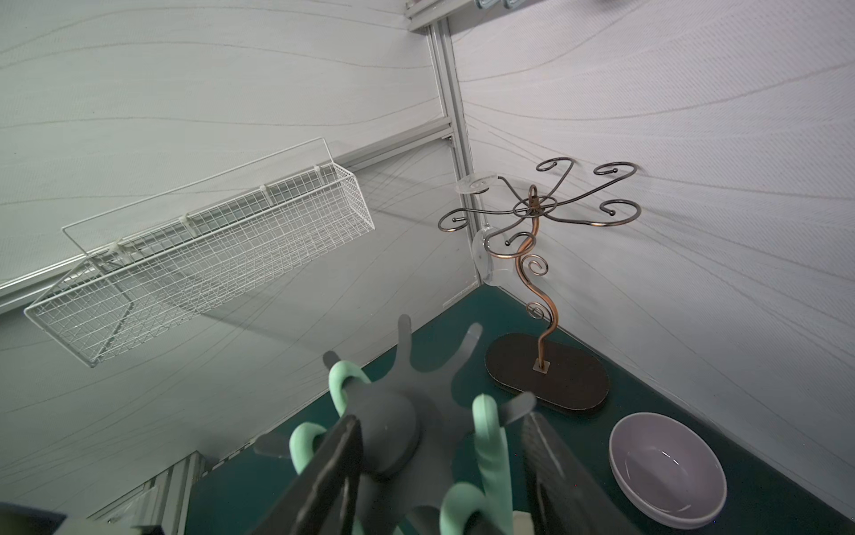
### Which side of the fingers is the star-shaped peg hub on, and how far over, in inches?
Roughly 0.7 inches to the left.

### Along the gripper's forward direction, how far do the fingertips have left to the star-shaped peg hub, in inches?
Still 0.4 inches.

